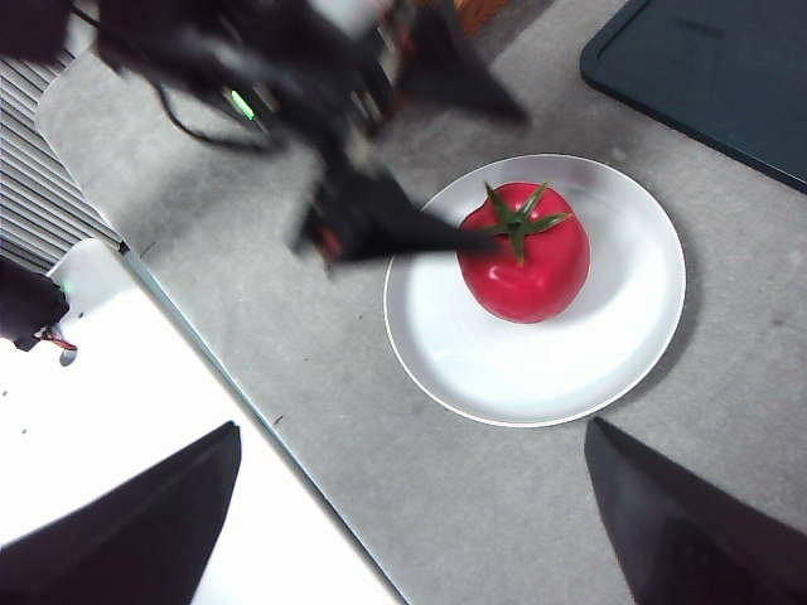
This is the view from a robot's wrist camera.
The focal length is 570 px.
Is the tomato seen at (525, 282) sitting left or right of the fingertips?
Right.
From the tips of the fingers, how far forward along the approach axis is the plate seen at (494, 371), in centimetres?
21.1 centimetres.
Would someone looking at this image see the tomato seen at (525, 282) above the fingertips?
Yes.
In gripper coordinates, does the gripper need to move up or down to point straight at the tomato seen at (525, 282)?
Down.
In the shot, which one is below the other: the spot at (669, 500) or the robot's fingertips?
The spot at (669, 500).
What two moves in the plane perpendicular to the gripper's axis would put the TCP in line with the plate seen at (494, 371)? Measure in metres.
0.051 metres right and 0.098 metres down.
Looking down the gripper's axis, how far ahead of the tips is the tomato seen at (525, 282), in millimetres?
195 millimetres.
